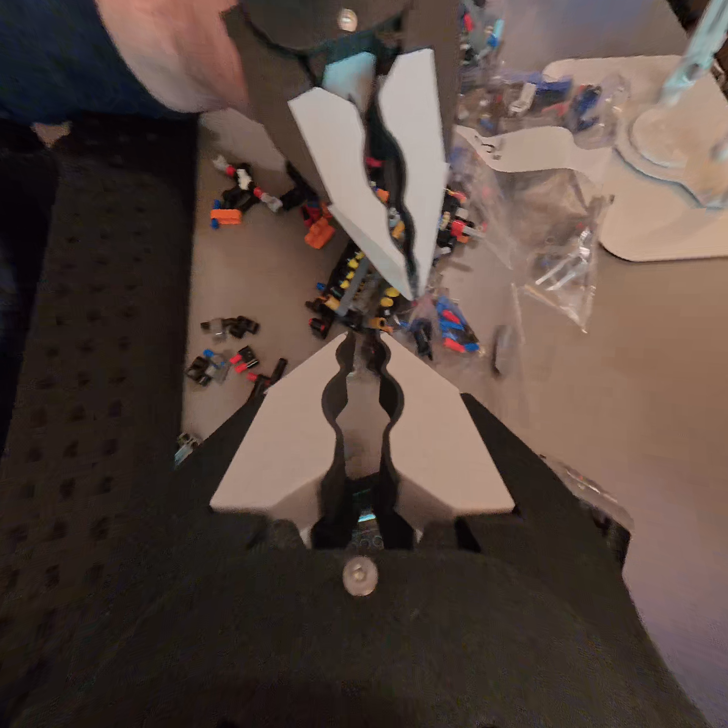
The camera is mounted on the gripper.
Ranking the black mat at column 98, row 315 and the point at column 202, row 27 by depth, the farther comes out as the black mat at column 98, row 315.
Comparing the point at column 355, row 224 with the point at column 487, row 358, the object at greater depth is the point at column 487, row 358.
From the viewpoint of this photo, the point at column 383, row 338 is 4.9 inches away.
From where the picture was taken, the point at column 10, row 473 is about 6.9 inches away.
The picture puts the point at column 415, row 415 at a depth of 3.4 inches.
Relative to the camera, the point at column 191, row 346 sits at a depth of 8.7 inches.
